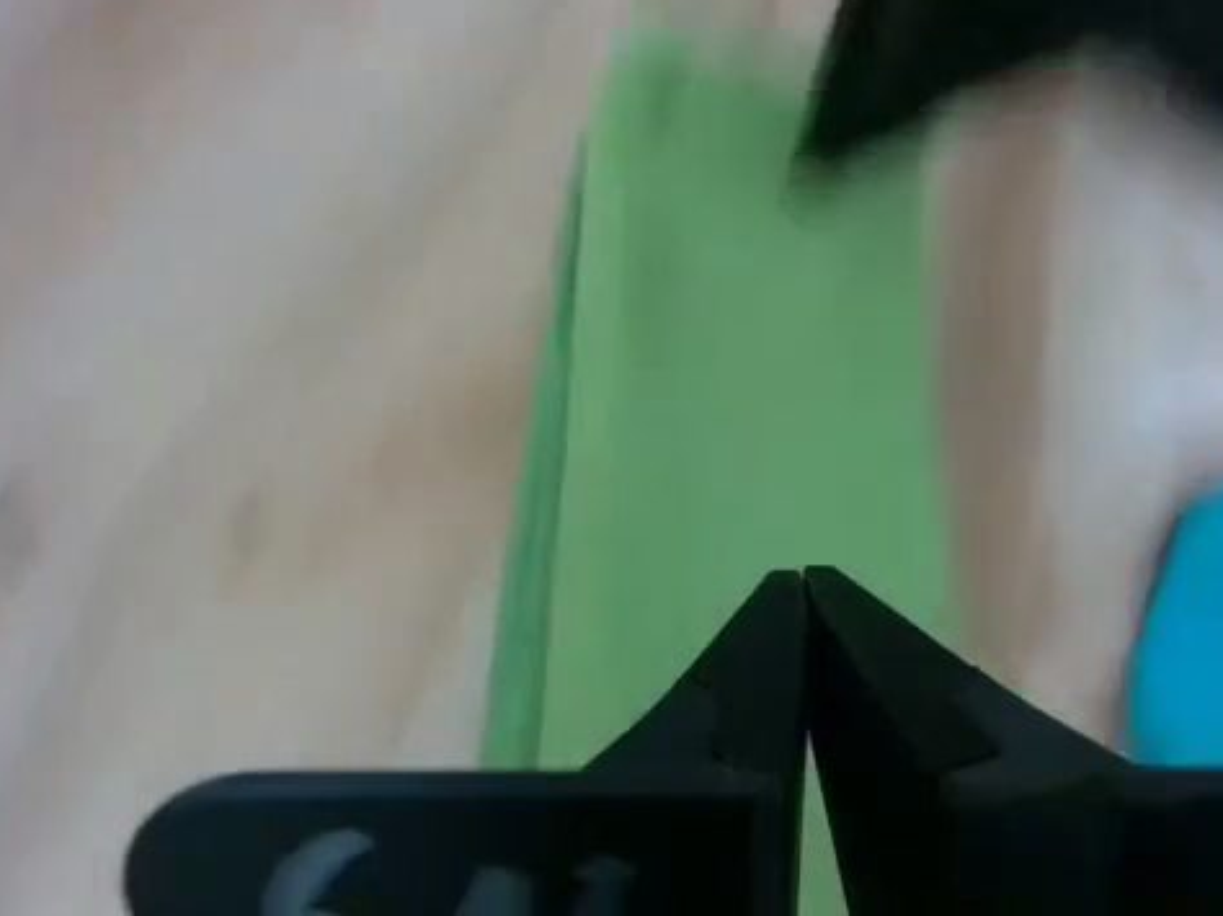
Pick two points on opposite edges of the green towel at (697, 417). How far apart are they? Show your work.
Real size ≈ 10.2 cm
Endpoints: (537, 394), (938, 453)
Size in the image = √((938 − 537)² + (453 − 394)²) = 405 px
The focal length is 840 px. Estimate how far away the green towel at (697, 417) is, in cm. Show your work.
Depth = focal length × real size / size in the image = 840 × 10.2 / 405 = 21.2 cm
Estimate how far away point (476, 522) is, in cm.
17.2
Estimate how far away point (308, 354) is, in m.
0.177
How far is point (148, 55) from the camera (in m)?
0.198
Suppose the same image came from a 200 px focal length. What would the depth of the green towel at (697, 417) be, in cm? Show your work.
Depth = focal length × real size / size in the image = 200 × 10.2 / 405 = 5.0 cm
